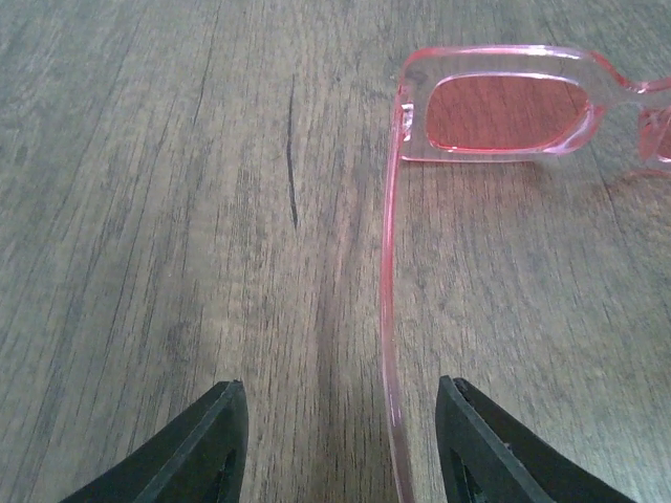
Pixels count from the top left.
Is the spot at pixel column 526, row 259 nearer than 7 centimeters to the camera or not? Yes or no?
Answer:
No.
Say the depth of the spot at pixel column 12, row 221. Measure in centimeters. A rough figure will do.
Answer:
The spot at pixel column 12, row 221 sits 16 centimeters from the camera.
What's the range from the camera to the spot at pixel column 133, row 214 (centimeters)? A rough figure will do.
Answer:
In camera coordinates, the spot at pixel column 133, row 214 has a depth of 16 centimeters.
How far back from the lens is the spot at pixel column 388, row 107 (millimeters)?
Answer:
The z-distance from the camera to the spot at pixel column 388, row 107 is 173 millimeters.
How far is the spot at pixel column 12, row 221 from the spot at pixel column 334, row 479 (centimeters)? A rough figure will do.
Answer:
The distance from the spot at pixel column 12, row 221 to the spot at pixel column 334, row 479 is 15 centimeters.
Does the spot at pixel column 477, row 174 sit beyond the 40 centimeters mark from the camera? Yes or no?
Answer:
No.
